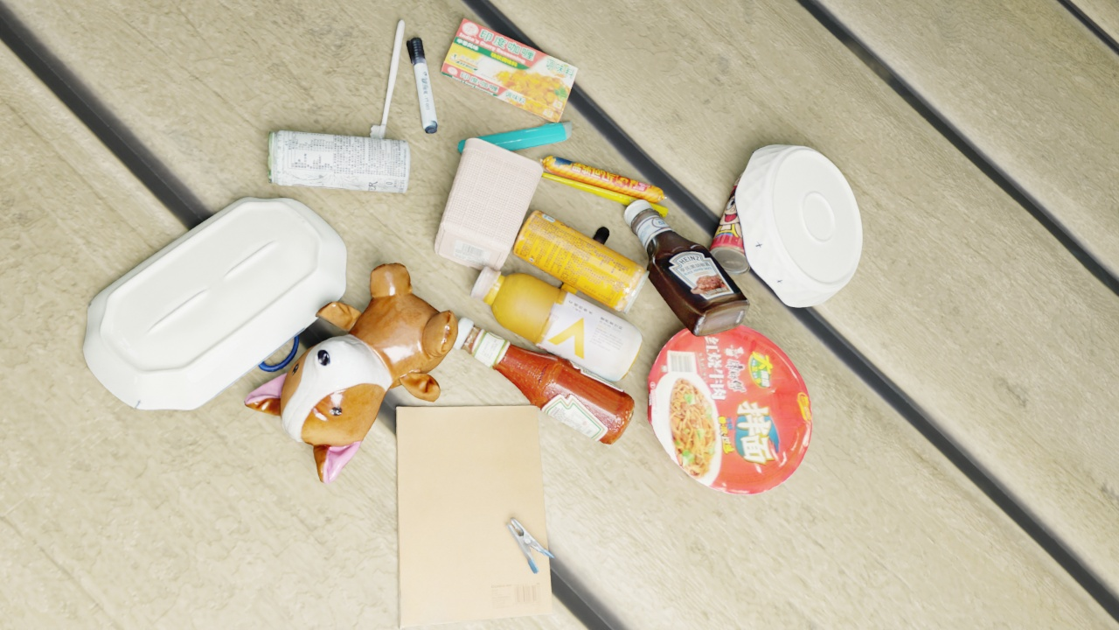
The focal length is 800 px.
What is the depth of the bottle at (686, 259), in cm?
91.1
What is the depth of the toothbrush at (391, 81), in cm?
94.9
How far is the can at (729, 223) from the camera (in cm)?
99.2
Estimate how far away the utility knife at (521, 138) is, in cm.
97.1
